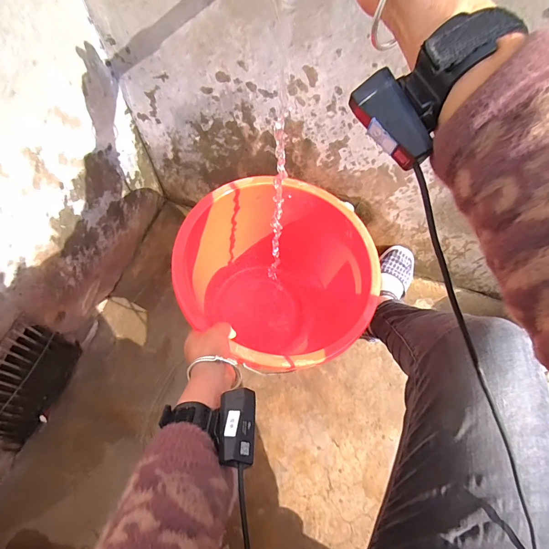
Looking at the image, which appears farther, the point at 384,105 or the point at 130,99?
the point at 130,99

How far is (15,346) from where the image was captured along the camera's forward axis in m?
0.636

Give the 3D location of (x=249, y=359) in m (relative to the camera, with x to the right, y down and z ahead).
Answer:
(-0.035, 0.117, 0.483)

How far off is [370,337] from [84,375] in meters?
0.647

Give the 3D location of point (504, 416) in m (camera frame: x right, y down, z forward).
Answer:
(0.228, 0.141, 0.350)

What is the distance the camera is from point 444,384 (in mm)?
395

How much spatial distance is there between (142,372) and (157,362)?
0.036m

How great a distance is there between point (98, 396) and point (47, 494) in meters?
0.194

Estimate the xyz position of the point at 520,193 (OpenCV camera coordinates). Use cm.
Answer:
(13.7, -4.5, 19.6)

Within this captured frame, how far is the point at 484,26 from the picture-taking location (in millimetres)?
213

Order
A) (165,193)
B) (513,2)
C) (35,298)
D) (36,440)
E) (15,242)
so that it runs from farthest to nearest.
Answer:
(165,193) > (36,440) > (35,298) > (15,242) > (513,2)

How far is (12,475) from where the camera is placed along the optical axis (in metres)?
0.700

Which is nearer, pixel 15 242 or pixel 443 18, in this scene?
pixel 443 18

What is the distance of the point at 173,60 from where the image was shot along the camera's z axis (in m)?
0.605

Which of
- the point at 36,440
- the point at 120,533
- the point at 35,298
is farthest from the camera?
the point at 36,440

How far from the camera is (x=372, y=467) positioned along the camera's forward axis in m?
0.694

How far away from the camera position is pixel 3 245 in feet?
1.853

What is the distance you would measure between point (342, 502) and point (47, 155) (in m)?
0.821

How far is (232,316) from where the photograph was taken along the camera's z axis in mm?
775

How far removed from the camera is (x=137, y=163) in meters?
0.819

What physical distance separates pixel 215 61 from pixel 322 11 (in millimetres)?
196

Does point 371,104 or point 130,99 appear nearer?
point 371,104

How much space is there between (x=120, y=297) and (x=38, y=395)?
0.264m
